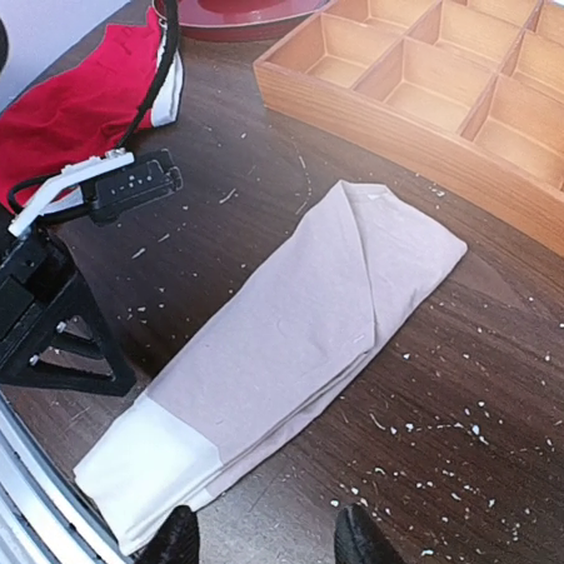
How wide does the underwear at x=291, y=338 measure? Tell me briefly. The true width of the underwear at x=291, y=338 is 3.5 inches.
